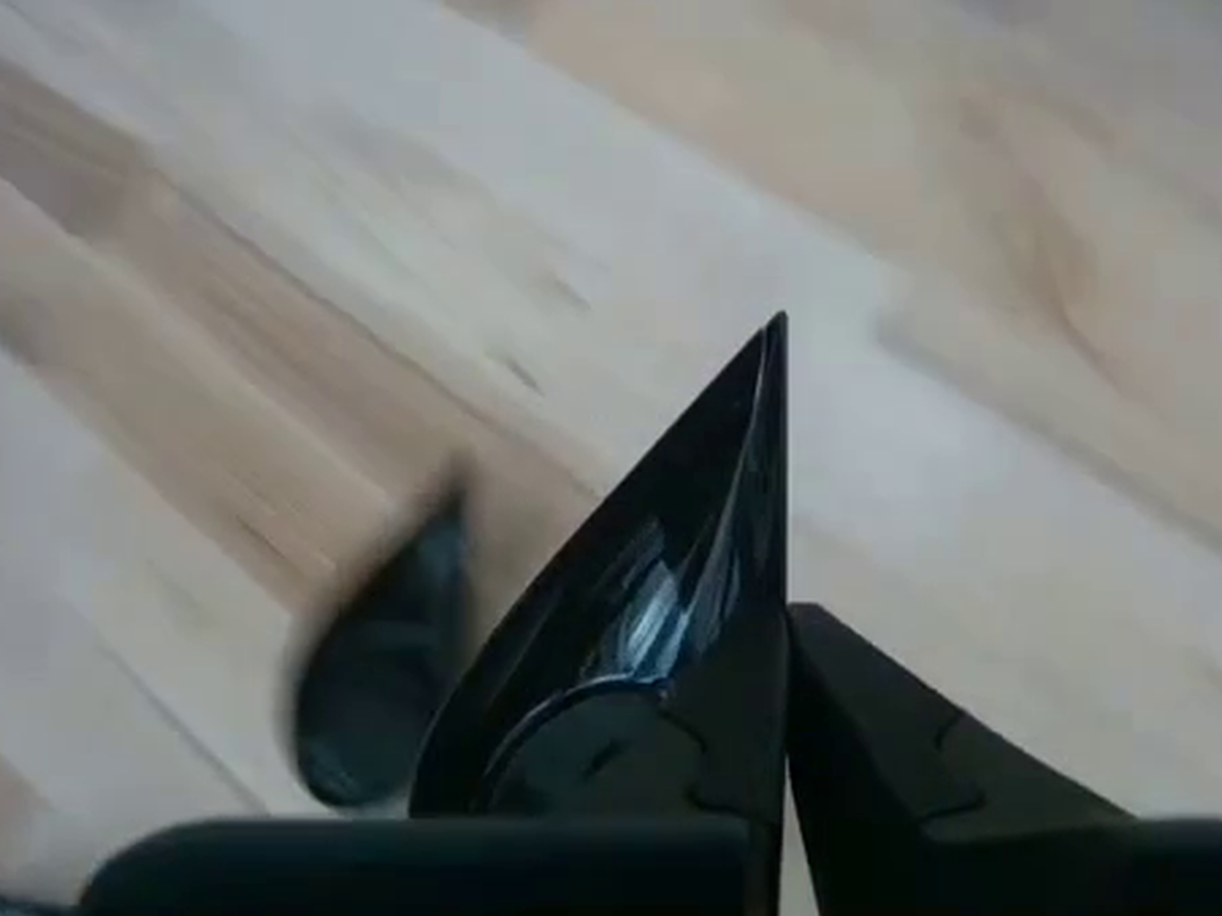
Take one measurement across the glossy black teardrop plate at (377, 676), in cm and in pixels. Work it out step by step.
True size ~ 9.0 cm
Edges: (322, 801), (462, 484)
Apparent size = sqrt((462 - 322)**2 + (801 - 484)**2) = 347 px
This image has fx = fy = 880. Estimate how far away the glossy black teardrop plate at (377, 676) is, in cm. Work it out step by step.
Depth = focal length * true size / apparent size = 880 * 9.0 / 347 = 22.8 cm
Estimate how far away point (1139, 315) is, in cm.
22.0
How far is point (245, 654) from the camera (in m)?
0.242
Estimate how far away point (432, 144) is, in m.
0.262
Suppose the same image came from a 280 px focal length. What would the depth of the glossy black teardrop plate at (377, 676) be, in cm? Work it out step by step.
Depth = focal length * true size / apparent size = 280 * 9.0 / 347 = 7.3 cm
